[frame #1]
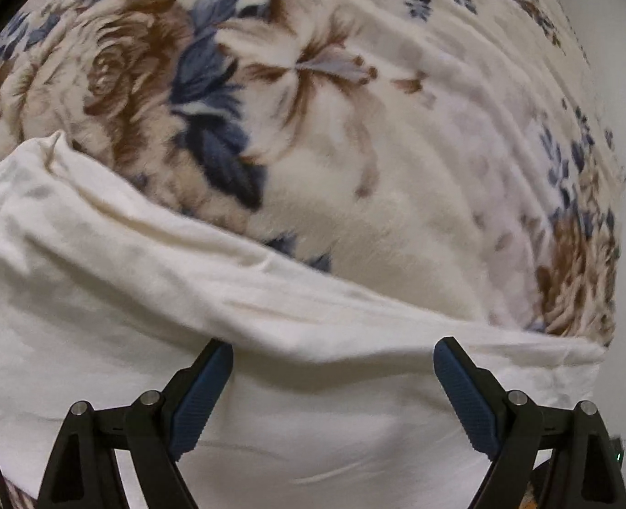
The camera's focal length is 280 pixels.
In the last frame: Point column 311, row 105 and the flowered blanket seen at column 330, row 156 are 0.033 m apart.
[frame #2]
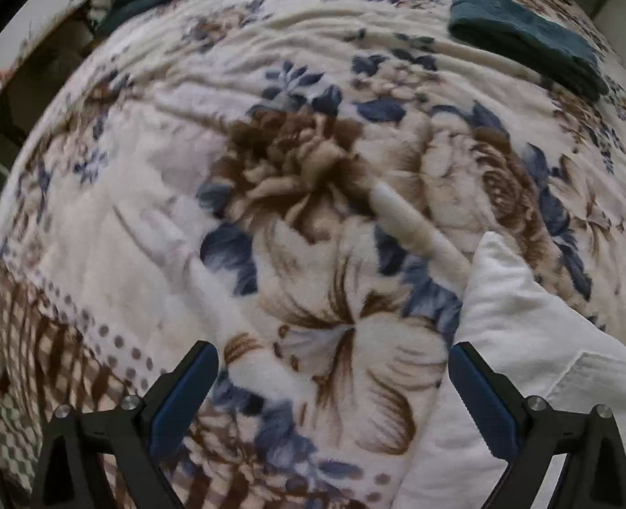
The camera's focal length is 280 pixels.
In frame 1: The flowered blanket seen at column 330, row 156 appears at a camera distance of 0.143 m.
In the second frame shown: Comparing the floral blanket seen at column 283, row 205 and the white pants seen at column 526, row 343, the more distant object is the floral blanket.
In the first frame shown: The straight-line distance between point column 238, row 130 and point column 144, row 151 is 0.053 m.
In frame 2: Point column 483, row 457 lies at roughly 0.124 m from the camera.
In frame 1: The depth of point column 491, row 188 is 0.167 m.
